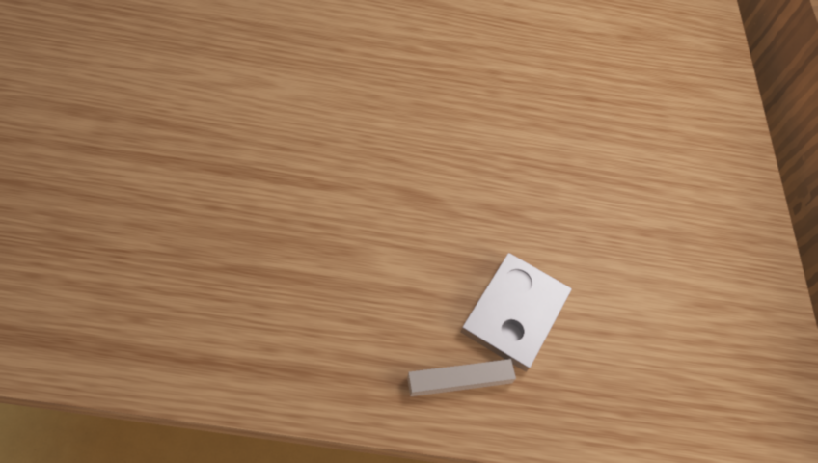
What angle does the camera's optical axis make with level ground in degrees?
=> 58
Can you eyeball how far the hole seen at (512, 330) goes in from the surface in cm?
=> 1.7
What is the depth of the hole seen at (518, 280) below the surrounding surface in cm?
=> 0.5
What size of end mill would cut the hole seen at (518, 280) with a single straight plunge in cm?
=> 4.0
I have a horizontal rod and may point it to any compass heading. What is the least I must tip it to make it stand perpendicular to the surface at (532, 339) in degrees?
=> 90
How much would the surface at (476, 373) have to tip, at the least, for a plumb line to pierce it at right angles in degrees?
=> 0
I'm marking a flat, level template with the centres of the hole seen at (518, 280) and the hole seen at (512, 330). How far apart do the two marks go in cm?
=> 7.9
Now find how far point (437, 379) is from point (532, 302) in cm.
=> 18.5
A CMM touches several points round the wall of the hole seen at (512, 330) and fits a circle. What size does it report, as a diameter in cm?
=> 3.4
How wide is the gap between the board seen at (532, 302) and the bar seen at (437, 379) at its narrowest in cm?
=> 0.4
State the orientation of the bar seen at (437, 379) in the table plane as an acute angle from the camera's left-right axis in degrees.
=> 9
